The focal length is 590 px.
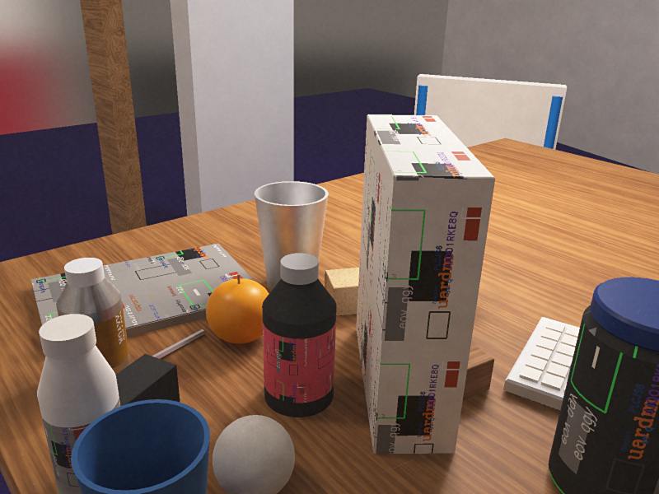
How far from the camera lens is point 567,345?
57.0 centimetres

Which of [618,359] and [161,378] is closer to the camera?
[618,359]

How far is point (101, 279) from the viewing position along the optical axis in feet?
1.648

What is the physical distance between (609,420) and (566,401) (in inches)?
1.51

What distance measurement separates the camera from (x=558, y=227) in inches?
35.02

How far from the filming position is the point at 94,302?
494 millimetres

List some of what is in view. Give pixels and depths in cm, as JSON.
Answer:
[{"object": "bottle", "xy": [72, 389], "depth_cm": 35.0}, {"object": "cup", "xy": [289, 222], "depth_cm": 63.0}, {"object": "ball", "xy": [254, 456], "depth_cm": 38.5}]

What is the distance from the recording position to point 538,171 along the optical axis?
1.151 m

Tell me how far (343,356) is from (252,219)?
1.221 ft

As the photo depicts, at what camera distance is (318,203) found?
2.078 ft

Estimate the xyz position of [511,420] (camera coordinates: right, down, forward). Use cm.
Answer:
(15.3, 14.5, 49.5)

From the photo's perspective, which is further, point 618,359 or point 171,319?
point 171,319

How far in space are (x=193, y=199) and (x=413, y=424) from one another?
196.3cm

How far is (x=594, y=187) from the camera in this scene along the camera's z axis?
107.1cm

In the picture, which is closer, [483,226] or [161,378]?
[483,226]

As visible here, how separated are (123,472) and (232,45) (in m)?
1.973

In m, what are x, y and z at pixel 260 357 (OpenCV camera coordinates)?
(-0.066, 0.106, 0.568)

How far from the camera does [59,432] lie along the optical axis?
1.175 ft
